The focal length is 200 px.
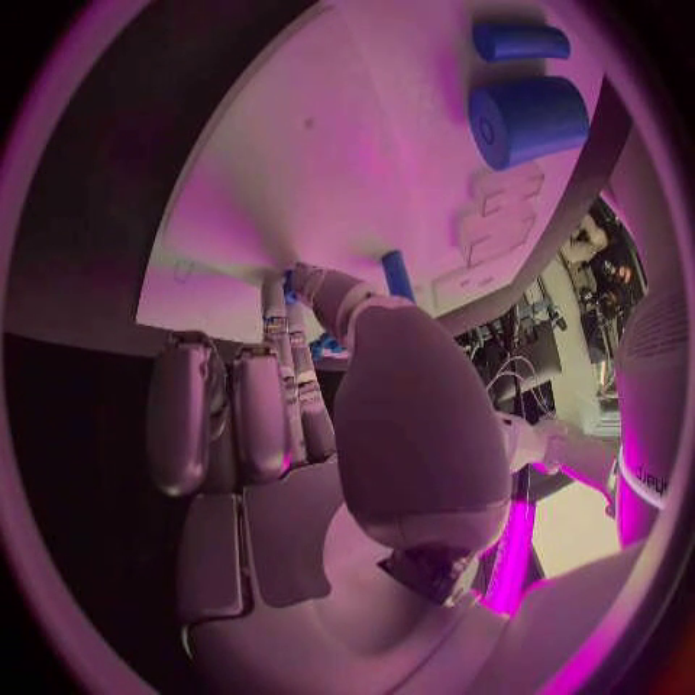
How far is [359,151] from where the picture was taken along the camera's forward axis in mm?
77

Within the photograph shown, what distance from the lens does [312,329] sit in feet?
0.84

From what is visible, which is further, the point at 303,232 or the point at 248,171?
the point at 303,232

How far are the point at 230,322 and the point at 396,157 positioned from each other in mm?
188

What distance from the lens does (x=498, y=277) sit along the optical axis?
0.24 m

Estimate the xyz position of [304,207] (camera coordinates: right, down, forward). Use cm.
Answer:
(-2.2, -6.4, 10.0)

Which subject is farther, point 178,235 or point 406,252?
point 406,252

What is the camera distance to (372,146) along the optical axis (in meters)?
0.08

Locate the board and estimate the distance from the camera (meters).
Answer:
(348, 131), 0.067 meters

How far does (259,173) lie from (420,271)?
169mm

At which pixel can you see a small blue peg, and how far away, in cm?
[394,274], 13.3 cm

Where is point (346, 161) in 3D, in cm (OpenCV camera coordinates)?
(0.2, -7.4, 8.1)

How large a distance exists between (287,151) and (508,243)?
192 millimetres

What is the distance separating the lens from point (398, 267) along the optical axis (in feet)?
0.44

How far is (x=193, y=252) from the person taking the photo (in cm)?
9.7

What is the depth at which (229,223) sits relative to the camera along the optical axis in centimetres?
9.2

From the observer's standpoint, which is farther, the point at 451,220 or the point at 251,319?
the point at 251,319

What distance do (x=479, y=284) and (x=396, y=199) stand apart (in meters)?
0.21

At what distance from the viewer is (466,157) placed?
0.08 metres
